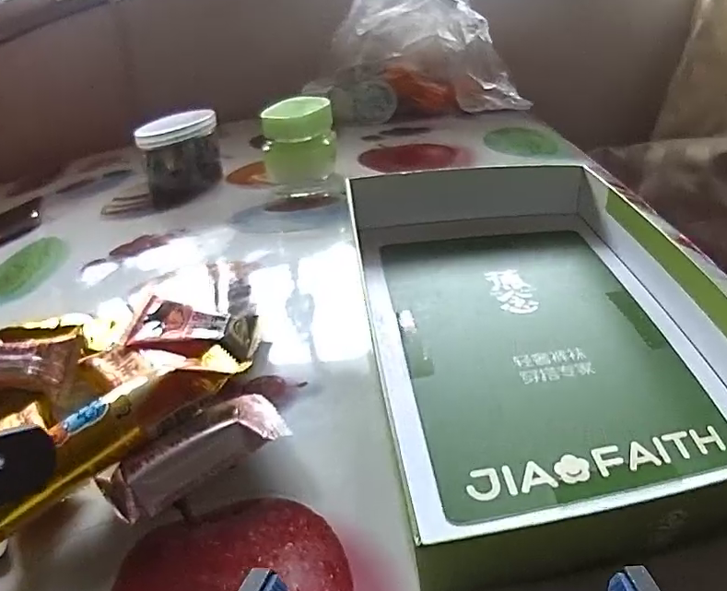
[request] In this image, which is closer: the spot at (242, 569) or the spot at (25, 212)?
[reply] the spot at (242, 569)
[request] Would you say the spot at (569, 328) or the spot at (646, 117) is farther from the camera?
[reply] the spot at (646, 117)
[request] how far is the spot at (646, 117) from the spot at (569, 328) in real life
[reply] 61.7 centimetres
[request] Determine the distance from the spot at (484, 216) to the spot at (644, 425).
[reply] 18.4 centimetres
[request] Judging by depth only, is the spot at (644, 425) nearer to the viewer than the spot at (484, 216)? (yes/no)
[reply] yes
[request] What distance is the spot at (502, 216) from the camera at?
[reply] 34.3 centimetres
